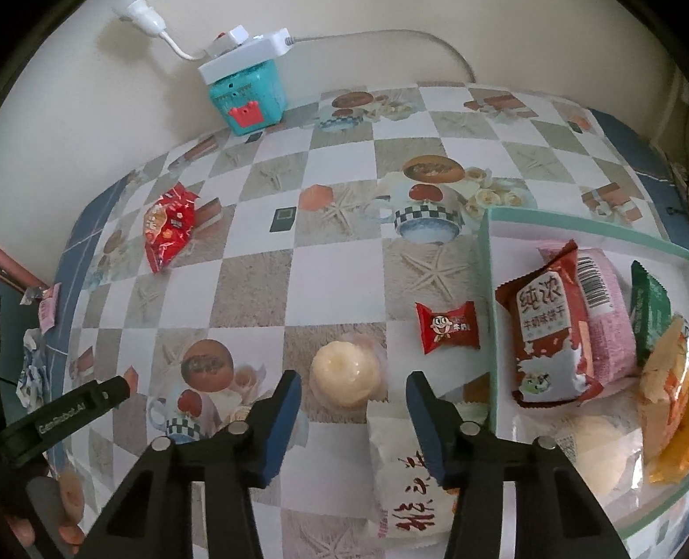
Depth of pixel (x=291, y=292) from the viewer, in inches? 7.3 in
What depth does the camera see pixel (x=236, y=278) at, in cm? 20.1 cm
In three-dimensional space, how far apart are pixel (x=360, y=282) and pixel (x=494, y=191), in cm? 13.6 cm
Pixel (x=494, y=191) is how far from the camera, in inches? 7.5 in
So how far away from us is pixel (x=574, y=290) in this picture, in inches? 4.1 in
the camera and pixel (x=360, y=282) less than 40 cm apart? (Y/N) Y
